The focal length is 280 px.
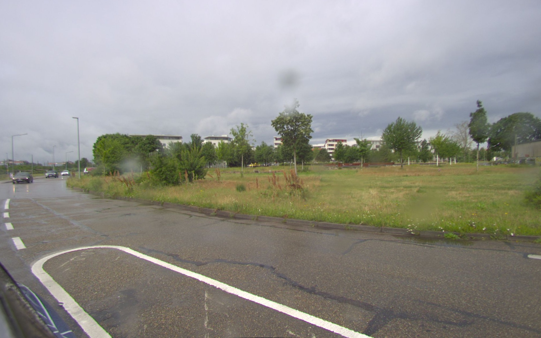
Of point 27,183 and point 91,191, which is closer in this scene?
point 91,191

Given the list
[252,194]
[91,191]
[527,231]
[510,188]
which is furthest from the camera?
[91,191]

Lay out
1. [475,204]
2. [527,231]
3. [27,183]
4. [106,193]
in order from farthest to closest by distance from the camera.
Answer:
[27,183]
[106,193]
[475,204]
[527,231]

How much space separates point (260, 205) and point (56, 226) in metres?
6.00

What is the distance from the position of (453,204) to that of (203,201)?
28.3 feet

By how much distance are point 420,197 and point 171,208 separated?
32.7 ft

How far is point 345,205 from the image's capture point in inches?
371

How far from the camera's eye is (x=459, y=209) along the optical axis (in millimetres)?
7968

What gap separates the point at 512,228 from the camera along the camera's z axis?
5.77 meters

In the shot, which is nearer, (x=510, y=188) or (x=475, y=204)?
(x=475, y=204)

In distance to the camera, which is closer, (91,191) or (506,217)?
(506,217)

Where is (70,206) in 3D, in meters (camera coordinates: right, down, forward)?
(-8.57, 1.65, 12.32)

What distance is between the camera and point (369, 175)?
26703mm

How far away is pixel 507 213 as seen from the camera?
7181 millimetres

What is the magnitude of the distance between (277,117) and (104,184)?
13233 millimetres

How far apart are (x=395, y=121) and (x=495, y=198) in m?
32.7

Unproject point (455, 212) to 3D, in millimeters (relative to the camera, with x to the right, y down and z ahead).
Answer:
(5019, 1156, 7465)

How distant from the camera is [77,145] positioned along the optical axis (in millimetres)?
36026

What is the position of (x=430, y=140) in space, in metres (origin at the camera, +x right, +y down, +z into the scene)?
(30.51, -5.03, 52.37)

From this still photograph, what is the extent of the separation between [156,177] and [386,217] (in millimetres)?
14444

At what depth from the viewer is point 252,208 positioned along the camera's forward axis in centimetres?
942

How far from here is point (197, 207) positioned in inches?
421

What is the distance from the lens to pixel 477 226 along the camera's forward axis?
6015mm
